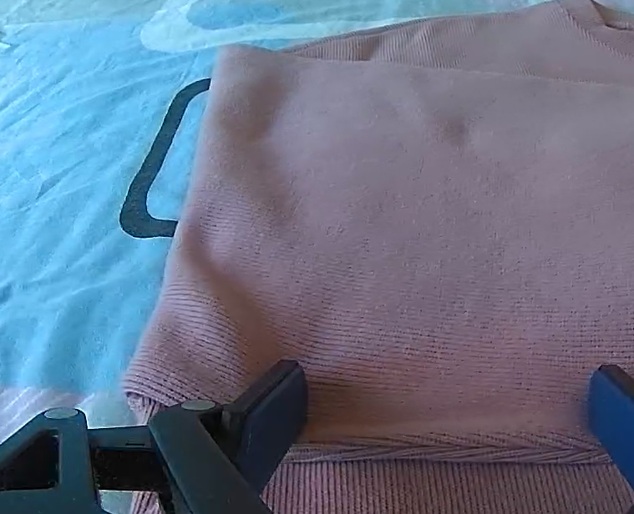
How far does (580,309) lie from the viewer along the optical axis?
0.541 ft

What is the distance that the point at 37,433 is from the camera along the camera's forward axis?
0.303 feet

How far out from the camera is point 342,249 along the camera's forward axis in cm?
19.3

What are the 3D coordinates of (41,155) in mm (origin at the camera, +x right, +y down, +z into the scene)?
(-126, -43, 261)

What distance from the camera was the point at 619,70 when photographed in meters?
0.259

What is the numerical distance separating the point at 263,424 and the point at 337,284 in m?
0.072

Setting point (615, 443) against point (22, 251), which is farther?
point (22, 251)

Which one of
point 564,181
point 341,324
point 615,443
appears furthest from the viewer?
point 564,181

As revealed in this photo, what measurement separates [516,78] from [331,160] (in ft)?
0.321

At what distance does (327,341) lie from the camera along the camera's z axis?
16.9cm

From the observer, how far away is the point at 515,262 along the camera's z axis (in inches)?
7.16

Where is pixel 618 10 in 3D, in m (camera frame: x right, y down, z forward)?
(0.170, -0.145, 0.312)

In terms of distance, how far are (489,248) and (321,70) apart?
132 millimetres

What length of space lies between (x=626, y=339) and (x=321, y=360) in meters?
0.084

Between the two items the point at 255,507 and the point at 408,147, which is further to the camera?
the point at 408,147

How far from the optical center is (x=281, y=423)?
0.127 meters

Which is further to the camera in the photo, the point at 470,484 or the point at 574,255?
the point at 574,255

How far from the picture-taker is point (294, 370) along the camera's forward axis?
138 millimetres

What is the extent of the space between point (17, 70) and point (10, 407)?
237 mm

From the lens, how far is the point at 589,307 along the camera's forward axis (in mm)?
165

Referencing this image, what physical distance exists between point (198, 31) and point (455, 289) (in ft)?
0.773

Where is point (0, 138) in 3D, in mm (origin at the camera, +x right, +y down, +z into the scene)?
(-159, -54, 276)

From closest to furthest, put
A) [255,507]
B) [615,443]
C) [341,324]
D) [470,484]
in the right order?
[255,507]
[615,443]
[470,484]
[341,324]
